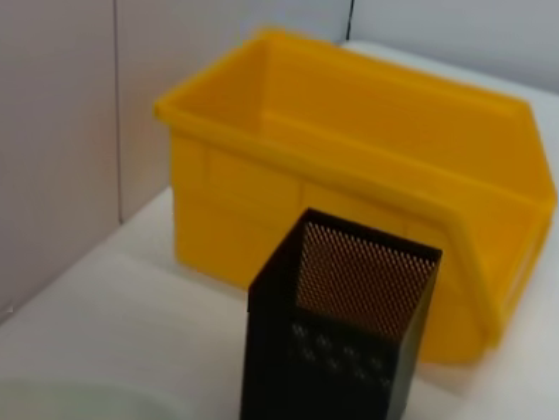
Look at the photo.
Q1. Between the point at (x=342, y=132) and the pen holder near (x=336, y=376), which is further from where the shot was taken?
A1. the point at (x=342, y=132)

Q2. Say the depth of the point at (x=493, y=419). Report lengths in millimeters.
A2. approx. 481 mm

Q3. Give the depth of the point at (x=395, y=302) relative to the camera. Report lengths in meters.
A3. approx. 0.443 m

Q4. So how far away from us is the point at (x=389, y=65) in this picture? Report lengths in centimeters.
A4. approx. 55.6 cm

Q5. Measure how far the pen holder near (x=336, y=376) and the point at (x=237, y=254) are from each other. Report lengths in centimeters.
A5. approx. 16.0 cm

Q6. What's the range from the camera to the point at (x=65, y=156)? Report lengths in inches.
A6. approx. 20.0 in

